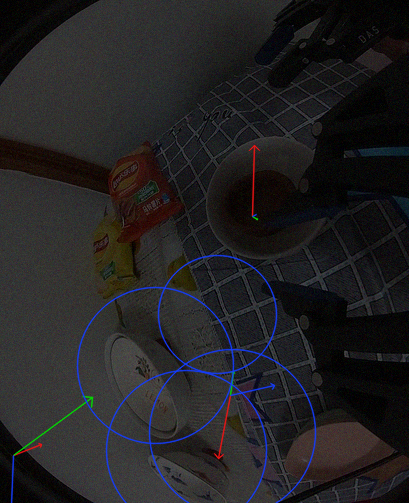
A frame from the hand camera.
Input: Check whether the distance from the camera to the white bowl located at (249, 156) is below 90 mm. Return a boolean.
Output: false
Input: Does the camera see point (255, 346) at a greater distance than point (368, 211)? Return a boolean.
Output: true
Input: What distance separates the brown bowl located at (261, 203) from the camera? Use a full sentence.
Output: The photo places the brown bowl located at (261, 203) at a depth of 194 mm.
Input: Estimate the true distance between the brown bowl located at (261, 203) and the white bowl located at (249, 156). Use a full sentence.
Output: The segment joining the brown bowl located at (261, 203) and the white bowl located at (249, 156) has a length of 53 mm.
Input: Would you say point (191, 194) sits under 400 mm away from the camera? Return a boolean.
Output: true
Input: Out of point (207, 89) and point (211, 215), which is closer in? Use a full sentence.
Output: Between point (211, 215) and point (207, 89), the nearer to the camera turns out to be point (211, 215).
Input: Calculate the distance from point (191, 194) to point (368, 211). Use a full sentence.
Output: A string stretched from point (191, 194) to point (368, 211) would measure 243 mm.
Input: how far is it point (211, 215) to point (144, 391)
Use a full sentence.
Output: The direct distance between point (211, 215) and point (144, 391) works out to 346 mm.
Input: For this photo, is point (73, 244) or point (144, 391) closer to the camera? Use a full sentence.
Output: Depth-wise, of point (73, 244) and point (144, 391), the nearer is point (144, 391).
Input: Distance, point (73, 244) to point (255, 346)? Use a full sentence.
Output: From point (73, 244) to point (255, 346) it is 442 mm.
